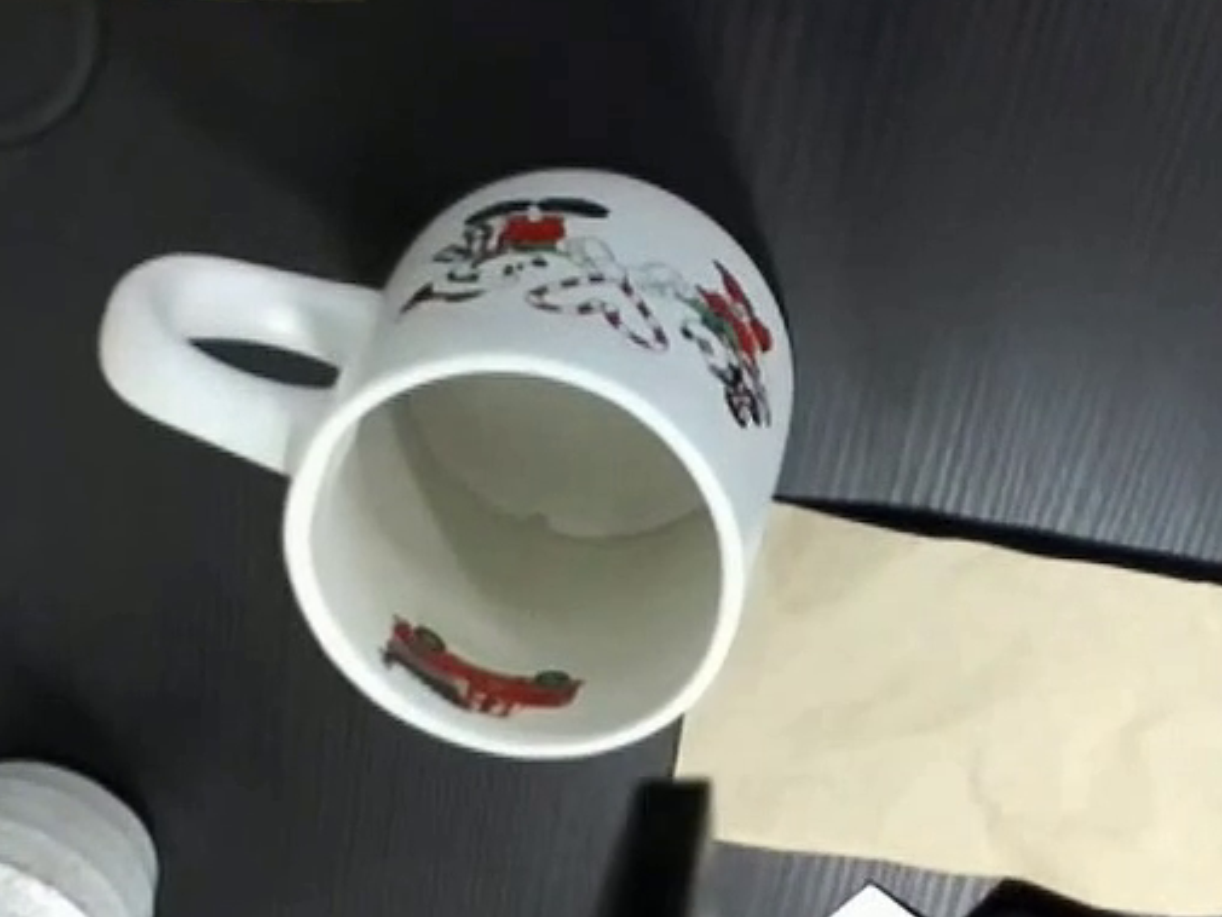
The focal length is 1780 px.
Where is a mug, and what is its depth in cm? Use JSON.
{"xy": [533, 456], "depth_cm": 43.9}
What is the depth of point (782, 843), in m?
0.507
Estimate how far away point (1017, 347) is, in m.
0.431
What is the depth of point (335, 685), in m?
0.480
